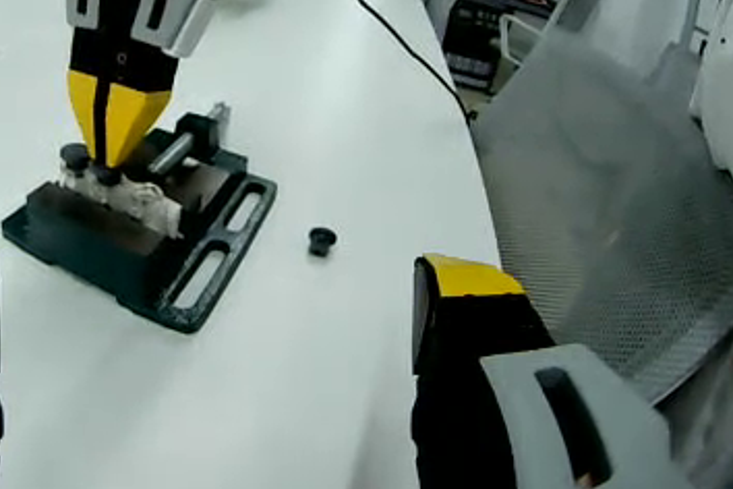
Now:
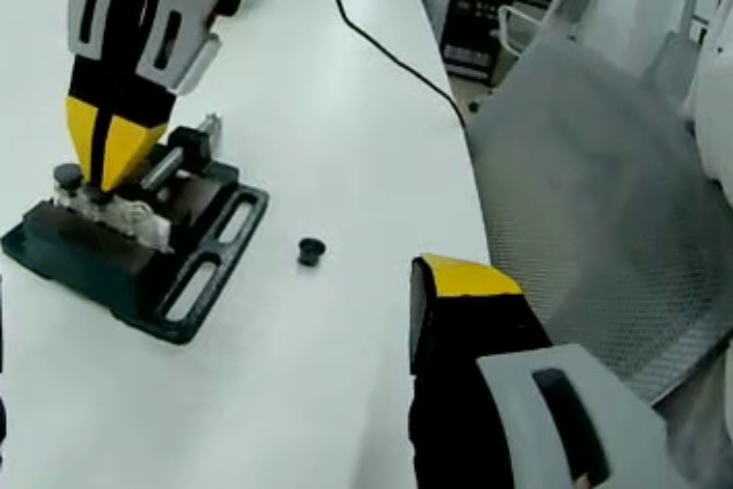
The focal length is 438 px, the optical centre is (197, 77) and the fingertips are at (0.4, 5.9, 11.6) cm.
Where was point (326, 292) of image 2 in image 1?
[337, 283]
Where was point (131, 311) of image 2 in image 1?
[137, 298]
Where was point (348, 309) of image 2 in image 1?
[357, 303]
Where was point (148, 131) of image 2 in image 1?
[146, 97]
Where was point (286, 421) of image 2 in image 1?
[298, 414]
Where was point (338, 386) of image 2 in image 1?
[350, 378]
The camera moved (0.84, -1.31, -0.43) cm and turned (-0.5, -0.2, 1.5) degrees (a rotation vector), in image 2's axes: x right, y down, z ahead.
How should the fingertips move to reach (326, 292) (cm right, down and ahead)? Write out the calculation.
Match in image 1: (337, 283)
Lens distortion: too large to triangulate
Estimated depth ~ 24.2 cm
Right of the camera ~ 8.1 cm
Down from the camera ~ 13.4 cm
Offset = (right, down, depth) - fingertips = (8.1, 13.4, 24.2) - (0.4, 5.9, 11.6) = (7.7, 7.5, 12.6) cm
Would the fingertips close on that exact spot? no
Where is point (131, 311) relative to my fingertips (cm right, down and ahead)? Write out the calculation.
Match in image 1: (137, 298)
Lens distortion: too large to triangulate
Estimated depth ~ 20.8 cm
Right of the camera ~ -3.5 cm
Down from the camera ~ 12.5 cm
Offset = (right, down, depth) - fingertips = (-3.5, 12.5, 20.8) - (0.4, 5.9, 11.6) = (-3.9, 6.6, 9.2) cm
Would the fingertips close on that exact spot? no
